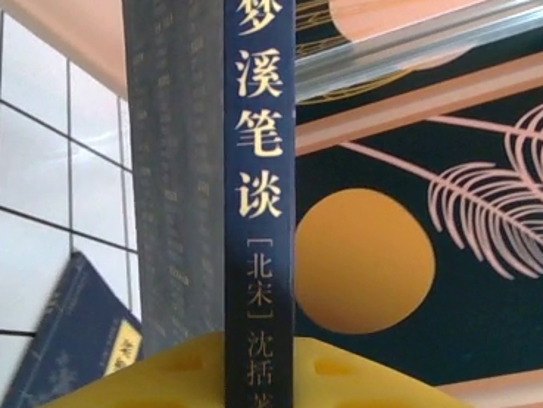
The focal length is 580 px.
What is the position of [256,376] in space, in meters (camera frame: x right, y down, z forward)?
(-0.002, 0.020, 0.070)

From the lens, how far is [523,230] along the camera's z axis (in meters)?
0.672

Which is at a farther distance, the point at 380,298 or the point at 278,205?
the point at 380,298

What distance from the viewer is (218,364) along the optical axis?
0.268 feet

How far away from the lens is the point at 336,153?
771 millimetres

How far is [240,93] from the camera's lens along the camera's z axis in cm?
6.7

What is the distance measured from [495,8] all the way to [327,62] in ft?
0.724

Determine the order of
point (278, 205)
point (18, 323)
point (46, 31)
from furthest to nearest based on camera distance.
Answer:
point (46, 31) > point (18, 323) > point (278, 205)

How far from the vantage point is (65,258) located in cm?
54.4

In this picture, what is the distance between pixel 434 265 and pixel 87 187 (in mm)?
404

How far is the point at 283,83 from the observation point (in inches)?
2.63

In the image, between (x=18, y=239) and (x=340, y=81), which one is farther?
(x=340, y=81)

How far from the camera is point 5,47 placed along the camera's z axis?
52.6 cm

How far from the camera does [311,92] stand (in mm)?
795

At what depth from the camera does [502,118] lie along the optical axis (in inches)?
27.95

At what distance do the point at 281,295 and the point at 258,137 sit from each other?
0.061ft

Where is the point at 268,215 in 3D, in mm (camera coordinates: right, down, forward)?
(0, 1, 68)

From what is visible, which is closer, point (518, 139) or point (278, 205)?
point (278, 205)

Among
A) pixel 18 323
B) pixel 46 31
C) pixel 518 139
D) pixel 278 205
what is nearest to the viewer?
pixel 278 205

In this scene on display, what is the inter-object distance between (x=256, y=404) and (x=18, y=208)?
47.9 centimetres

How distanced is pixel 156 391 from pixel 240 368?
0.012 m

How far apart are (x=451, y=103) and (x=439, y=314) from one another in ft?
0.854

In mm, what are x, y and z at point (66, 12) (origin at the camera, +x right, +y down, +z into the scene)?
(-219, -205, 601)
